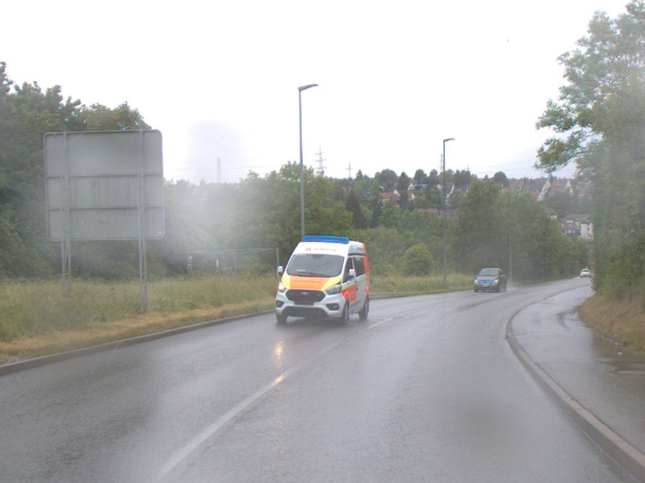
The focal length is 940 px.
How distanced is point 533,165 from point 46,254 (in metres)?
22.0

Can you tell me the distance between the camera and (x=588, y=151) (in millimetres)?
37467

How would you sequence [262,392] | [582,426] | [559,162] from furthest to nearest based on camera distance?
[559,162] → [262,392] → [582,426]

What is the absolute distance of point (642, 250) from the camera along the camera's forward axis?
76.4 ft

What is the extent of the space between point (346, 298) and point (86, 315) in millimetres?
8879

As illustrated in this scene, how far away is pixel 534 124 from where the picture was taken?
37.2 meters

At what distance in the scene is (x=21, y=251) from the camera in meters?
40.5

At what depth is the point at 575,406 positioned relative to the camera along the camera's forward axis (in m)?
10.2

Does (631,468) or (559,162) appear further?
(559,162)

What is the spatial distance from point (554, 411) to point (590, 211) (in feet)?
87.8

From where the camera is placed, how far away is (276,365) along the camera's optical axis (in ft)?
50.0

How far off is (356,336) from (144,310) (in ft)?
17.0

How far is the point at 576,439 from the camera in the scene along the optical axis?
9037 mm

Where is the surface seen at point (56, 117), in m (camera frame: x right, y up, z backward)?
(-12.15, 5.40, -43.85)

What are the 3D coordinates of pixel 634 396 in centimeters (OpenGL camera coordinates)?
(369, -175, -1087)

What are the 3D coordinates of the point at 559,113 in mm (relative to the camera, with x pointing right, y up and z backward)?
(9354, 4814, -36680)

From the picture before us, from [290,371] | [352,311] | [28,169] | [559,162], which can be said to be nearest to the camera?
[290,371]

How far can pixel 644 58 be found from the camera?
22.7m

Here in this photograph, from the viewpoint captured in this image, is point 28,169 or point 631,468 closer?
point 631,468

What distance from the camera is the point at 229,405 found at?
10599 millimetres

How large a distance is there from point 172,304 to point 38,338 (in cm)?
864

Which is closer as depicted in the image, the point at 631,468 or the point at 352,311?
the point at 631,468

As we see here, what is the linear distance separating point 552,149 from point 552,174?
62.6 inches
